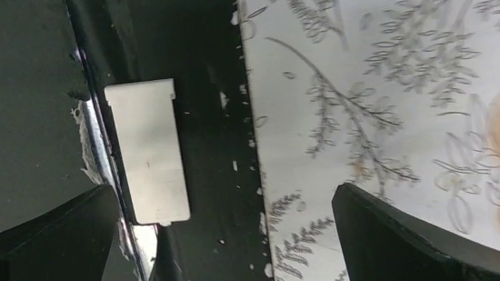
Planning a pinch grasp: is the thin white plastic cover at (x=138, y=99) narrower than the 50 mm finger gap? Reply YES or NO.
YES
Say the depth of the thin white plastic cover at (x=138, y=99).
15.5 cm.
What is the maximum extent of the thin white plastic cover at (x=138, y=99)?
Roughly 6.2 cm.
